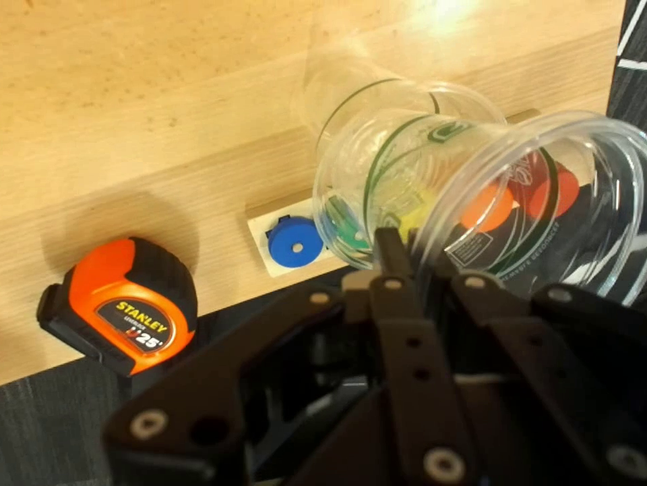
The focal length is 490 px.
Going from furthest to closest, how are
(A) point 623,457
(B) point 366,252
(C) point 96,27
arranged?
(C) point 96,27, (B) point 366,252, (A) point 623,457

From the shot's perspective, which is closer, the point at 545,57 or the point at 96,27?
the point at 96,27

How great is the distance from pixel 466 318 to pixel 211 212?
228mm

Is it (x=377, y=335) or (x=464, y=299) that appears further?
(x=464, y=299)

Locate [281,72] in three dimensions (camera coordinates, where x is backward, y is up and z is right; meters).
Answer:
(-0.277, 0.095, -0.024)

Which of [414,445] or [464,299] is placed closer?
[414,445]

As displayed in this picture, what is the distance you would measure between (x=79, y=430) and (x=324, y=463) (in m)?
1.879

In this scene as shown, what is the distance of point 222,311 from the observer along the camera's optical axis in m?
0.377

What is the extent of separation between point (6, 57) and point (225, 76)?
104 millimetres

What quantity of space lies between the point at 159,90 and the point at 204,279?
0.433ft

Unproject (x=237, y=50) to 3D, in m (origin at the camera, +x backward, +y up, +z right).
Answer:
(-0.265, 0.103, -0.046)

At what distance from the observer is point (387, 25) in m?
0.277

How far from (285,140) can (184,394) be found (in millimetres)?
230

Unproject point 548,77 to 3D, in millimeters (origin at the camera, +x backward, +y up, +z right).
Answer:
(-320, 107, 146)

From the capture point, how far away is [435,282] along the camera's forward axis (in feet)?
0.469

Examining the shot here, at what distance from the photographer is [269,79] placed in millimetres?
278

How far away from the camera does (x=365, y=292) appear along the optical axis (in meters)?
0.133

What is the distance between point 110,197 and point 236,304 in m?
0.125

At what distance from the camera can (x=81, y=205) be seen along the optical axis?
11.51 inches

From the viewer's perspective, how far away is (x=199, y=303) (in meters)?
0.354

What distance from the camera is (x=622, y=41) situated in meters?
1.323

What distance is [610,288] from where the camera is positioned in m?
0.184

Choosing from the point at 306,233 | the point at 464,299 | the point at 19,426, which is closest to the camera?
the point at 464,299
